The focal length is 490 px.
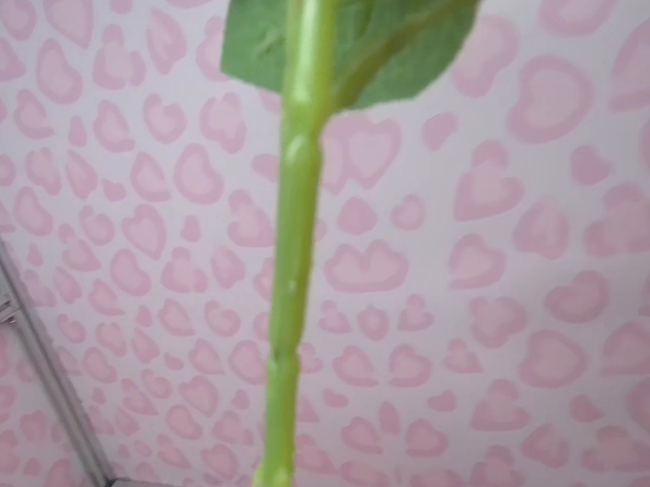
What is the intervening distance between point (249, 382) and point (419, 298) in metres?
0.289

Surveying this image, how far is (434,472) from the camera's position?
677 mm

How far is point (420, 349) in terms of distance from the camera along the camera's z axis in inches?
24.44

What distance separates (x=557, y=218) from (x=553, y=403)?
213mm

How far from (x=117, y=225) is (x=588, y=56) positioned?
0.579 m

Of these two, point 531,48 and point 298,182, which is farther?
point 531,48

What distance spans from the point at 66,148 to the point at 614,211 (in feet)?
2.165

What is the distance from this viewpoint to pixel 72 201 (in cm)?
68.7

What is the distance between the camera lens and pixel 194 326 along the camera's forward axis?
2.327 ft

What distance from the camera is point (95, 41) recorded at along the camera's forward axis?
0.599 meters

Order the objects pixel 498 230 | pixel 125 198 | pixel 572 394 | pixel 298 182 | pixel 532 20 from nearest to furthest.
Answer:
pixel 298 182 → pixel 532 20 → pixel 498 230 → pixel 572 394 → pixel 125 198

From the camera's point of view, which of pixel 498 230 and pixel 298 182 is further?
pixel 498 230

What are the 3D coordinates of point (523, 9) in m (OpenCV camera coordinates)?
(0.169, -0.188, 0.486)

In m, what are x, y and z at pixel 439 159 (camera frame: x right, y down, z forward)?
(0.115, -0.077, 0.544)

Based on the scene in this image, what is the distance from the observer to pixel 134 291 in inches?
28.15

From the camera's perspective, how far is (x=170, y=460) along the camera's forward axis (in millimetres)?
830

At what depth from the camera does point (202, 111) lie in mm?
596

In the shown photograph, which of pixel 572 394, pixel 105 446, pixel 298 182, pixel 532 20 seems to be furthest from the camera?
pixel 105 446

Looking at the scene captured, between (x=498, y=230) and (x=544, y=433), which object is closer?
(x=498, y=230)

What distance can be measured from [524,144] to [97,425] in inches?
32.36

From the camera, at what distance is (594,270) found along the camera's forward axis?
0.538 m

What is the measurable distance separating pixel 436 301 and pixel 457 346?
0.196 ft

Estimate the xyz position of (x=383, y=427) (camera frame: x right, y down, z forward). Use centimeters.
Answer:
(8.0, 24.7, 67.7)
